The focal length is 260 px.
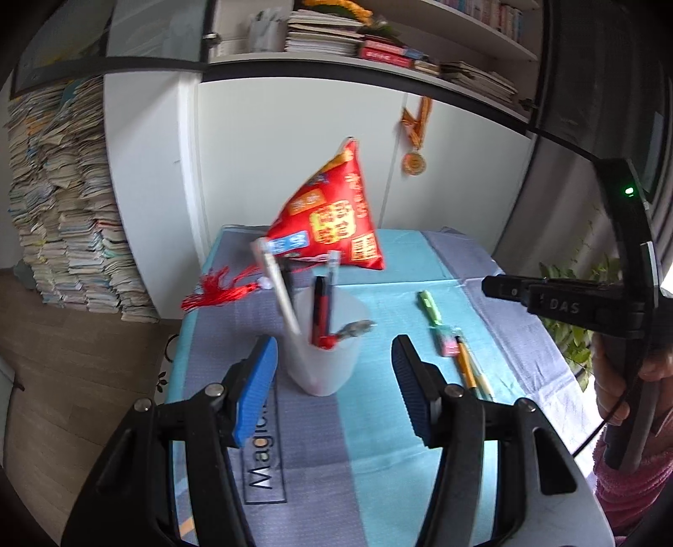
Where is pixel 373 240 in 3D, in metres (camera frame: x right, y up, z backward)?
(0.055, 0.053, -0.402)

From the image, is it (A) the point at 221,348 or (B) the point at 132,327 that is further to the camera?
(B) the point at 132,327

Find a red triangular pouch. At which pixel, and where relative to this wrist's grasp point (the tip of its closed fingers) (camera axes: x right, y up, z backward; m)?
[332, 223], offset (-0.007, 0.105, -0.223)

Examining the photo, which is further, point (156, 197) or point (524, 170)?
point (524, 170)

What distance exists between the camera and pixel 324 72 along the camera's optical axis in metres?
0.48

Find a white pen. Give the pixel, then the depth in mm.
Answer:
(280, 295), 193 mm

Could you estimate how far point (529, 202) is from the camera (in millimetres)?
768

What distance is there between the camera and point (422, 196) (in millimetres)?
737

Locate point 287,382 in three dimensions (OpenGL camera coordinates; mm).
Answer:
(-55, -117, -259)

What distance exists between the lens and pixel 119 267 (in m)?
0.71

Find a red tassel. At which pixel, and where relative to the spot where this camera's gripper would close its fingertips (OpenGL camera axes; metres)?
(219,290), offset (-0.170, 0.011, -0.213)

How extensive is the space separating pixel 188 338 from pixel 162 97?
1.734 ft

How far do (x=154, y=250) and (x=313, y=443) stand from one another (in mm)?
703

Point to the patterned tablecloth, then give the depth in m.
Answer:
(379, 442), 0.216 m

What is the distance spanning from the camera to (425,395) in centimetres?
7.5

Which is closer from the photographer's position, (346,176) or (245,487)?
(245,487)

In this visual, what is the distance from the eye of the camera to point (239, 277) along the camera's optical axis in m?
0.38

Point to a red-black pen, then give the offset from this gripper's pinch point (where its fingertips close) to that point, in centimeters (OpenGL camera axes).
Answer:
(321, 307), offset (-1.6, 0.4, -10.9)

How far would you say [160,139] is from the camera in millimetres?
437

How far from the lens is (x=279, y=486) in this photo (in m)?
0.17

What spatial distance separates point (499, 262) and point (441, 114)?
0.69 m

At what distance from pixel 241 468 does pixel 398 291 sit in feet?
1.06

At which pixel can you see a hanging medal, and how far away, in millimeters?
(414, 162), 647 millimeters
